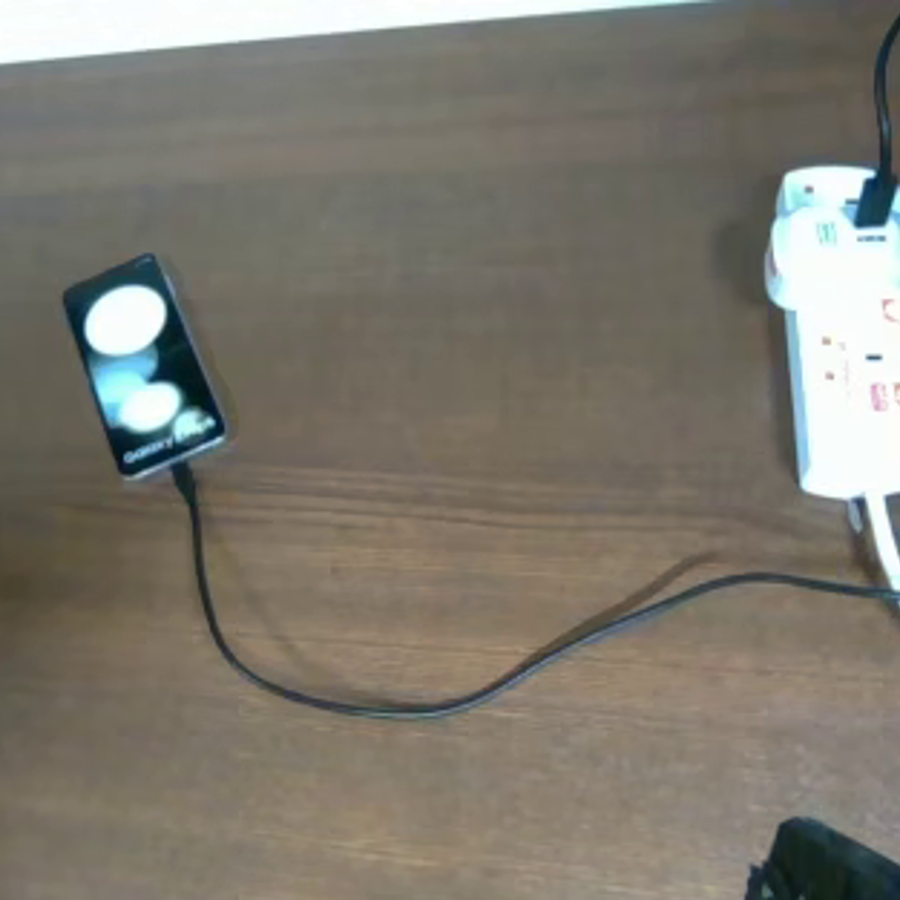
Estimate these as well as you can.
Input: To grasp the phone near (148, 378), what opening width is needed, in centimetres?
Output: ~7.3 centimetres.
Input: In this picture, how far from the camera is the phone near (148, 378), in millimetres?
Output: ~600 millimetres.
